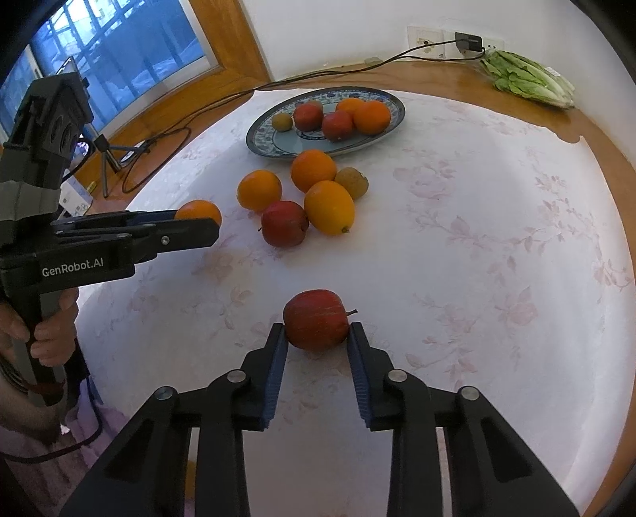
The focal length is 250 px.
- the surface at x=456, y=165 distance to camera: 17.3cm.
- point-to-point distance the surface at x=461, y=362–the surface at x=397, y=201: 11.8cm.
- depth to the surface at x=335, y=295: 12.1cm.
- the surface at x=299, y=452 distance to camera: 10.2cm.
- the surface at x=397, y=201 camera range: 16.9cm.
- the surface at x=163, y=350 depth (from camera): 15.1cm.
- estimated depth of the surface at x=461, y=362: 10.6cm.
